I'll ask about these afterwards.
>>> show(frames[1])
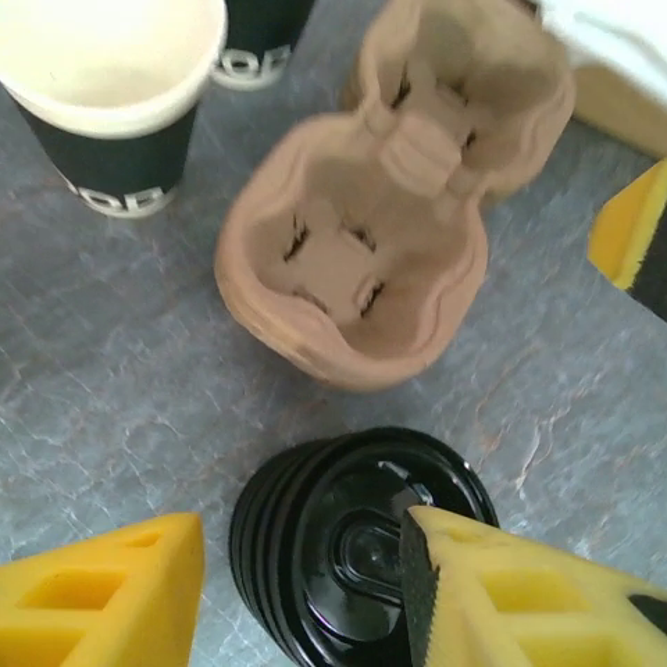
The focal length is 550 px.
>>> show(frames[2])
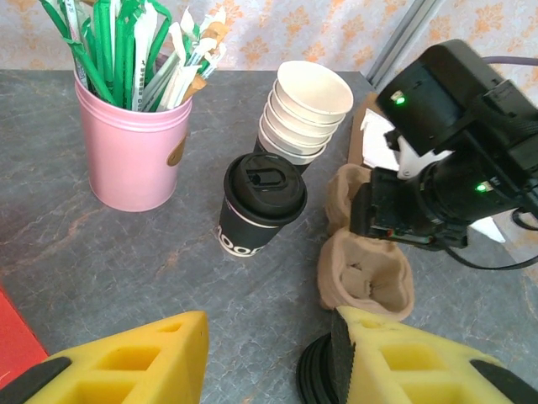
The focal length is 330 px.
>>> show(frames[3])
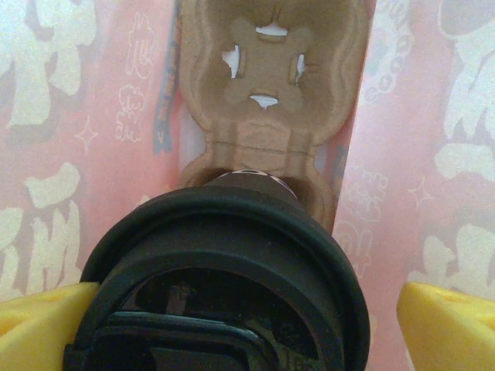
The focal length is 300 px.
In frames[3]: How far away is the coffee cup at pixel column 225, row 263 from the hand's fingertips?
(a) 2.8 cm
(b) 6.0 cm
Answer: a
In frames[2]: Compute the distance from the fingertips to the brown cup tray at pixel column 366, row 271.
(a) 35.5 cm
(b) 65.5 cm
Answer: a
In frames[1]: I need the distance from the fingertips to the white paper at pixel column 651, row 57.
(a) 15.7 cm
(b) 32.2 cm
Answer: b
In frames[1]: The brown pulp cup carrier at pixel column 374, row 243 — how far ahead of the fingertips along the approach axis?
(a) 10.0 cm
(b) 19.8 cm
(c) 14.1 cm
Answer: b
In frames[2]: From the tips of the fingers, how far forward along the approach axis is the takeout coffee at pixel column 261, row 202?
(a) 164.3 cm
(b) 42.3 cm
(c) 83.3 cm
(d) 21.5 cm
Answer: d
